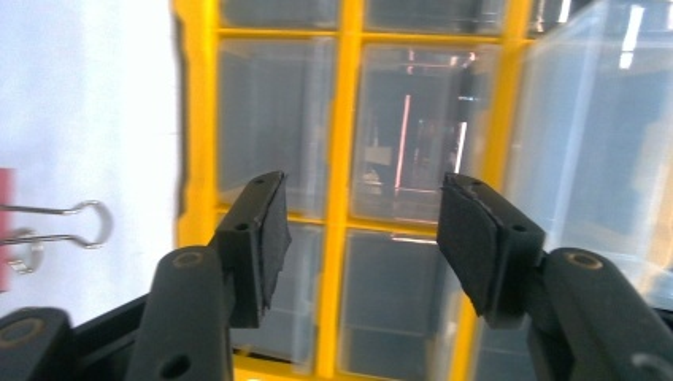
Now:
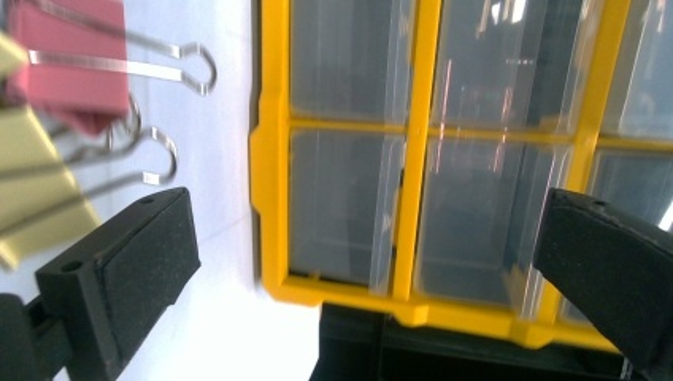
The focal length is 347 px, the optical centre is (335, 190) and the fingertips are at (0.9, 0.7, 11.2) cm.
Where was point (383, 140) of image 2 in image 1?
[304, 232]
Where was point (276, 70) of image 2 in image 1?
[202, 162]
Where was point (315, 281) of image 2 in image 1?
[244, 357]
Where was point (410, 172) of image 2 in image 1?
[329, 261]
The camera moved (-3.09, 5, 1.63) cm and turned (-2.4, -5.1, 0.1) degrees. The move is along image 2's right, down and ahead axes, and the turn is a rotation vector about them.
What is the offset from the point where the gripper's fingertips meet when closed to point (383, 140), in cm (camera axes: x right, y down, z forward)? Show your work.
Same point in image 1: (304, 232)
Lens distortion: small
With the camera's turn undone = (304, 232) rotated by (2.4, 5.1, -0.1) degrees = (335, 217)
Shift in y = 217 - 140 = 77 px
Pixels from centre = 217 - 190 = 27 px
Depth = (focal length × move down - pixels from centre × move ahead) / shift = (347 × 5 - 27 × 1.63) / 77 = (1735 - 44.01) / 77 = 1690.99 / 77 = 22.0 cm
Right of the camera = (x - centre x) × depth / focal length = (383 - 335) × 22.0 / 347 = 3.0 cm
Down from the camera = (y - centre y) × depth / focal length = (140 - 190) × 22.0 / 347 = -3.2 cm
From the fingertips = (right, down, depth) - fingertips = (3.0, -3.2, 22.0) - (0.9, 0.7, 11.2) = (2.1, -3.9, 10.8) cm
Is that point where the fingertips would close? no
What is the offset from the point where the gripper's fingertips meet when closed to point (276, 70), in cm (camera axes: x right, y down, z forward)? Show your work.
Same point in image 1: (202, 162)
Lens distortion: small
With the camera's turn undone = (202, 162) rotated by (2.4, 5.1, -0.1) degrees = (236, 149)
Shift in y = 149 - 70 = 79 px
Pixels from centre = 149 - 190 = -41 px
Depth = (focal length × move down - pixels from centre × move ahead) / shift = (347 × 5 - (-41) × 1.63) / 79 = (1735 - (-66.83)) / 79 = 1801.83 / 79 = 22.8 cm
Right of the camera = (x - centre x) × depth / focal length = (276 - 335) × 22.8 / 347 = -3.9 cm
Down from the camera = (y - centre y) × depth / focal length = (70 - 190) × 22.8 / 347 = -7.9 cm
From the fingertips = (right, down, depth) - fingertips = (-3.9, -7.9, 22.8) - (0.9, 0.7, 11.2) = (-4.8, -8.6, 11.6) cm
Is that point where the fingertips would close? no
